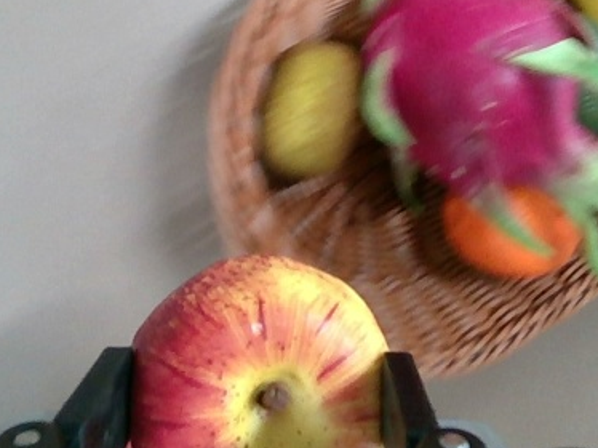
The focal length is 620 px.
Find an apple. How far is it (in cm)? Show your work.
Position in the image: (256, 447)
Opposite edges: (133, 400), (379, 400)
Apparent size = 379 - 133 = 246 px
Real size ~ 5.5 cm
Distance from the camera = focal length * real size / apparent size = 620 * 5.5 / 246 = 13.9 cm
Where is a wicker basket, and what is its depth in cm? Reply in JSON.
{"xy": [459, 319], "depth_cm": 34.1}
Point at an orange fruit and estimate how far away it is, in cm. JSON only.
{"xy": [485, 247], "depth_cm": 32.9}
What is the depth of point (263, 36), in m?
0.286
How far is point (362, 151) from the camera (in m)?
0.340
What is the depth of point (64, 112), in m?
0.320
